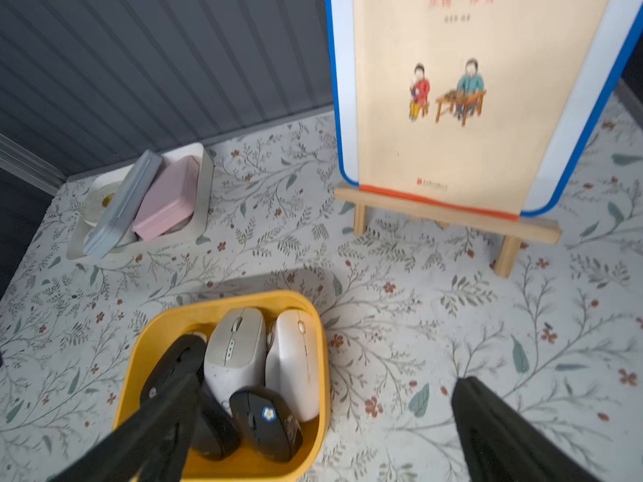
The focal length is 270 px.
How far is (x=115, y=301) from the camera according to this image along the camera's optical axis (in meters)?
0.480

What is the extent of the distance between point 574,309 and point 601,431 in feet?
0.338

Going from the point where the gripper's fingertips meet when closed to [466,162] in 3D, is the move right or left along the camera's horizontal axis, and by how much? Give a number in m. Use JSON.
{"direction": "right", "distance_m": 0.125}

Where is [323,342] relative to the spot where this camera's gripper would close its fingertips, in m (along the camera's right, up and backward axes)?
(-0.001, -0.050, -0.188)

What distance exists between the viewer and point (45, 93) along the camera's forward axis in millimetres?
515

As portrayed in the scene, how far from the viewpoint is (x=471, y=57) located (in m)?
0.191

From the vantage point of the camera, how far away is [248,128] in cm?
57.6

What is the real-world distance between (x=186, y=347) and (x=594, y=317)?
463 mm

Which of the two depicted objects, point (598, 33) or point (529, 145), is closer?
point (598, 33)

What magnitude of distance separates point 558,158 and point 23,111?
87.1cm

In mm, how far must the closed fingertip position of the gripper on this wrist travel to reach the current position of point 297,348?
220

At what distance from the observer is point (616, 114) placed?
35.6cm

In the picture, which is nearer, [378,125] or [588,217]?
[378,125]

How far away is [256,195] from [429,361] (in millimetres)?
365

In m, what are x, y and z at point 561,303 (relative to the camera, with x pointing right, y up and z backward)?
(0.263, -0.063, -0.290)

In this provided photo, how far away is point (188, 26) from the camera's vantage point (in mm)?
421

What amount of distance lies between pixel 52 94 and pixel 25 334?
419 millimetres

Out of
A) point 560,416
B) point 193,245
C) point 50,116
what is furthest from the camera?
point 50,116

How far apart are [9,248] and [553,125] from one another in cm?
97.5

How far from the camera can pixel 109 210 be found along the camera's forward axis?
0.442 meters

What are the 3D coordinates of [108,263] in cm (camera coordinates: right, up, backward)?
(-40.4, -4.0, -52.4)

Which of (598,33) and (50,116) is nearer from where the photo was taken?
(598,33)

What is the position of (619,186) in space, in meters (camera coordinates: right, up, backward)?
(0.365, 0.063, -0.320)

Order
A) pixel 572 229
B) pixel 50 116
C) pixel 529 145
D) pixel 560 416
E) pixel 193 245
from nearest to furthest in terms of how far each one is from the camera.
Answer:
1. pixel 529 145
2. pixel 560 416
3. pixel 572 229
4. pixel 193 245
5. pixel 50 116

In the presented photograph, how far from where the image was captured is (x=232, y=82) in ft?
1.622

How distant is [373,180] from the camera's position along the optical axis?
30.0cm

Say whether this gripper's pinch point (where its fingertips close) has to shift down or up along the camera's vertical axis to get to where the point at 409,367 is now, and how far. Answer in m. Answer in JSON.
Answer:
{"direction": "down", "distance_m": 0.085}
